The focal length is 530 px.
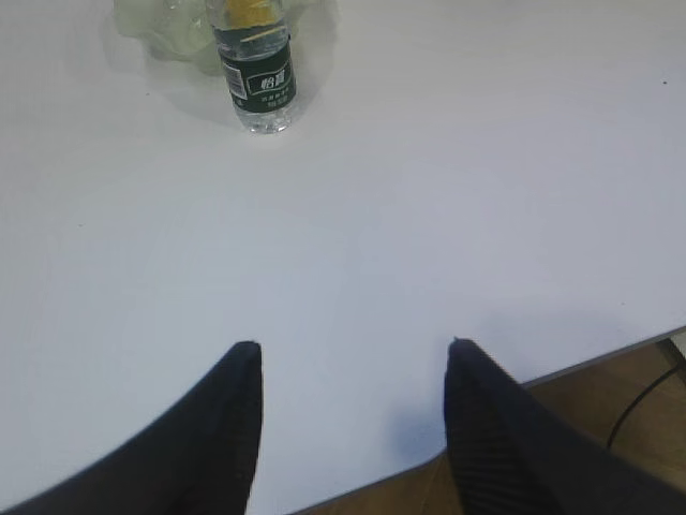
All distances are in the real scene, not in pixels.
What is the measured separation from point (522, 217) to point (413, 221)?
0.086 meters

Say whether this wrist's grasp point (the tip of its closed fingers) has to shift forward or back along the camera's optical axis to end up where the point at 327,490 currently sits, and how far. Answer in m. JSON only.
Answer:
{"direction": "forward", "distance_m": 0.196}

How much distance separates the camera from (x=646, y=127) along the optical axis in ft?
1.526

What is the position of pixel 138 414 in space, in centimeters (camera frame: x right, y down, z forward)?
(-13.3, 11.4, 34.7)

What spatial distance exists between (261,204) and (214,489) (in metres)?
0.365

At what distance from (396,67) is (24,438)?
44.1cm

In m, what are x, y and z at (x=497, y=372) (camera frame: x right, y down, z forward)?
(0.030, 0.025, 0.101)

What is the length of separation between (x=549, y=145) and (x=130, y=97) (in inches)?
15.78

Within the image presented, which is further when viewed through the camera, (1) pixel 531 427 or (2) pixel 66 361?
(2) pixel 66 361

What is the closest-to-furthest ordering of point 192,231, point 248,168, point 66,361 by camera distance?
point 66,361
point 192,231
point 248,168

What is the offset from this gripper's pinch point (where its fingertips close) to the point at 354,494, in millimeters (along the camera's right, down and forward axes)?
(4, 119, 196)

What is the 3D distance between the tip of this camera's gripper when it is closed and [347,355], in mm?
245

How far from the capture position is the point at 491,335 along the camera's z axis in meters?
0.364

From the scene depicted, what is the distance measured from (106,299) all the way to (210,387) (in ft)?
1.108

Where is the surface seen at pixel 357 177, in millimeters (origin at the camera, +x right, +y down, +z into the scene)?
(12, -53, 450)

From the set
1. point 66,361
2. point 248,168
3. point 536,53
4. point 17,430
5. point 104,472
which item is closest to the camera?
point 104,472

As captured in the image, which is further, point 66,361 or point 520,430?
point 66,361

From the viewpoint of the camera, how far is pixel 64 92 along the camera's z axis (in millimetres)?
537

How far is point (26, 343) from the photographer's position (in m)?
0.379

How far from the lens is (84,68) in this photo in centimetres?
55.8

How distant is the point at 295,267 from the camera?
402 mm

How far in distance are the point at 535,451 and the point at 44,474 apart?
350 mm

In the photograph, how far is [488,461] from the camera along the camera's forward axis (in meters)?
0.091

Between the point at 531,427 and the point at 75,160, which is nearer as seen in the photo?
the point at 531,427

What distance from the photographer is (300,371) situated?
357 mm

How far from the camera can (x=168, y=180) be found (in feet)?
1.509

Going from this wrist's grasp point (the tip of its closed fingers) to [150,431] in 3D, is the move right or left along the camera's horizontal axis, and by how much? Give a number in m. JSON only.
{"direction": "left", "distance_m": 0.032}
